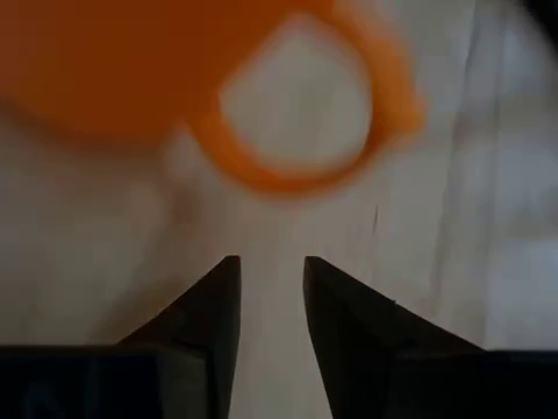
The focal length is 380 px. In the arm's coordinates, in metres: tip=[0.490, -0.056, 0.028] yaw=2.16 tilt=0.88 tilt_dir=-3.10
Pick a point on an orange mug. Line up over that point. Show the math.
Orange mug: at (116, 68)
Spot straight below the gripper: (232, 292)
Offset right in the picture ≈ -0.050 m
Offset up in the picture ≈ 0.066 m
Picture right, in the arm's axes = (cos(yaw), sin(yaw)) = (cos(2.16), sin(2.16)) = (-0.556, 0.831)
Picture up, in the arm's axes = (-sin(yaw), cos(yaw)) = (-0.831, -0.556)
Move = offset right · picture right + offset up · picture up = -0.050 · (-0.556, 0.831) + 0.066 · (-0.831, -0.556) = (-0.027, -0.078) m
Target = tip + move = (0.490, -0.056) + (-0.027, -0.078) = (0.463, -0.134) m
Length of the move = √((-0.027)² + (-0.078)²) = 0.083 m
Lined up before the move (within 0.02 m)? 0.083 ≥ 0.02, so no
